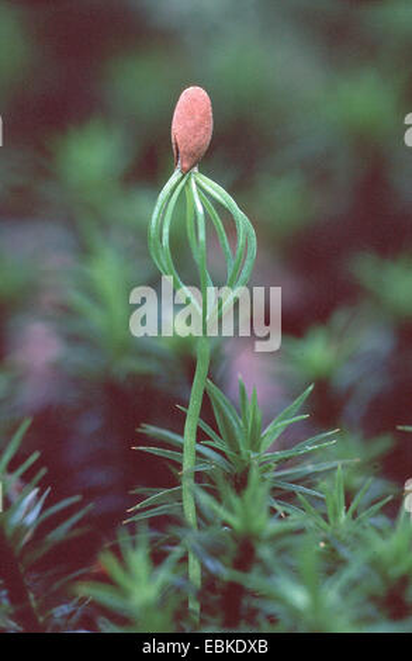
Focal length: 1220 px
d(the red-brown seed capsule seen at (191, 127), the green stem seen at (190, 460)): 1.8 cm
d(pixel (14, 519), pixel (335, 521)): 1.8 cm
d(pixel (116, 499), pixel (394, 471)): 1.9 cm
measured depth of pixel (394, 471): 8.4 cm
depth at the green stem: 6.5 cm
